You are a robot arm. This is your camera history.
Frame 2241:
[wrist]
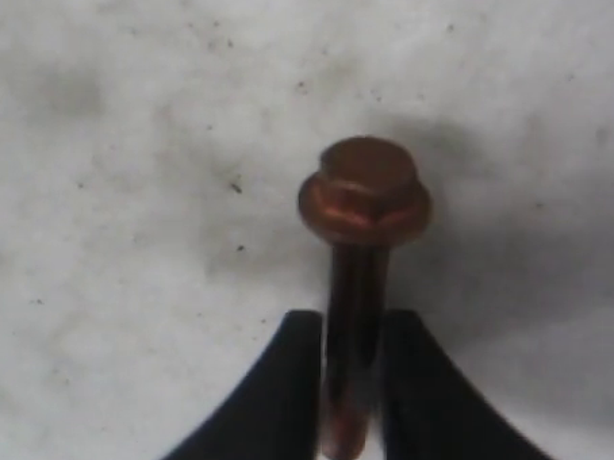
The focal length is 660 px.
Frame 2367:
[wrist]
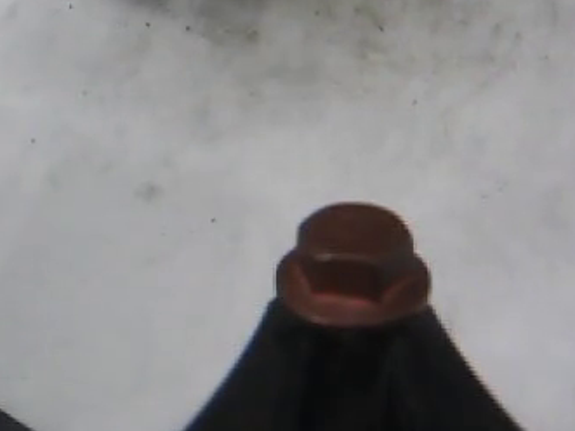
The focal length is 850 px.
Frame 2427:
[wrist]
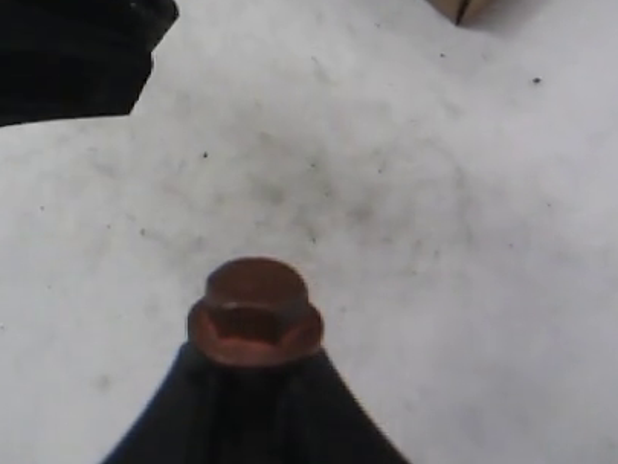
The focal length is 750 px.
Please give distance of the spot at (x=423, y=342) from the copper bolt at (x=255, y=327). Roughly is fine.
approx. 288 mm

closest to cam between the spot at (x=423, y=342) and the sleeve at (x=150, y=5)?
the sleeve at (x=150, y=5)

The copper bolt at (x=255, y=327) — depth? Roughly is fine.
approx. 105 mm

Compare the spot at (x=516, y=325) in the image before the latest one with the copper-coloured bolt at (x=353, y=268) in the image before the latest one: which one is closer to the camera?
the copper-coloured bolt at (x=353, y=268) in the image before the latest one

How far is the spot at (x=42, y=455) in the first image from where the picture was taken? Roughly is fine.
approx. 186 mm

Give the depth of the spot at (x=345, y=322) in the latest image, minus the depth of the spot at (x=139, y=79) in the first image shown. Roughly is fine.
269 mm

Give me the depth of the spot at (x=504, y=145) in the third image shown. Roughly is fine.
approx. 398 mm

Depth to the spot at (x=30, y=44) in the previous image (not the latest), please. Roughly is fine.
approx. 435 mm

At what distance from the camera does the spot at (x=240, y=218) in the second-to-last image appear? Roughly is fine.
approx. 405 mm

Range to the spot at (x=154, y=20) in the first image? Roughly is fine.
approx. 114 mm

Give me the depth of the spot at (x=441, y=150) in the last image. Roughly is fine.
approx. 402 mm

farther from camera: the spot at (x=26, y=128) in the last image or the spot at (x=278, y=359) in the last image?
the spot at (x=26, y=128) in the last image

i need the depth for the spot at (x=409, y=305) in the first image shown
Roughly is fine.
approx. 128 mm

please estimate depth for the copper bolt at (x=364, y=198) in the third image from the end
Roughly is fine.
approx. 95 mm

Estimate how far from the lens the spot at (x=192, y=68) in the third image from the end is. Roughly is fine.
approx. 116 mm

